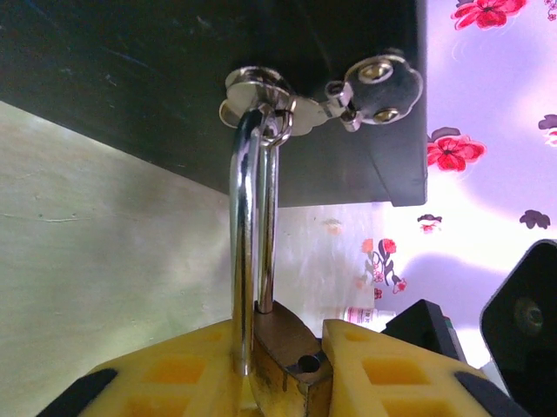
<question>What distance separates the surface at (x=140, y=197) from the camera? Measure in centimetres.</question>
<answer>11.0 centimetres</answer>
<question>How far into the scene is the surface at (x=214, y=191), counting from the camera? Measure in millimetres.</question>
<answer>150 millimetres</answer>
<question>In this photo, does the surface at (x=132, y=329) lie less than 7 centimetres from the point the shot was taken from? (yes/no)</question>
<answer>no</answer>
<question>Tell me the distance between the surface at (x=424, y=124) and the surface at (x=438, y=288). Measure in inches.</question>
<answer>24.4 inches</answer>
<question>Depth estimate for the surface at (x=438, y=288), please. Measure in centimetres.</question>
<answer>62.4 centimetres</answer>
